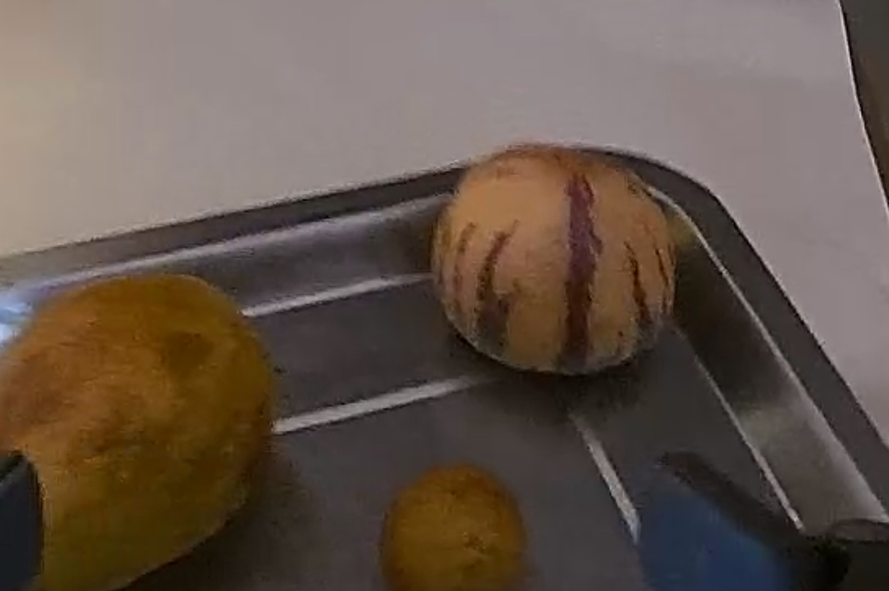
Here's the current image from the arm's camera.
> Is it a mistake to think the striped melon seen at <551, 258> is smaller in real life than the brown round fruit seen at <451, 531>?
Yes.
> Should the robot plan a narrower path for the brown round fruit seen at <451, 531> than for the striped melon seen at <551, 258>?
Yes.
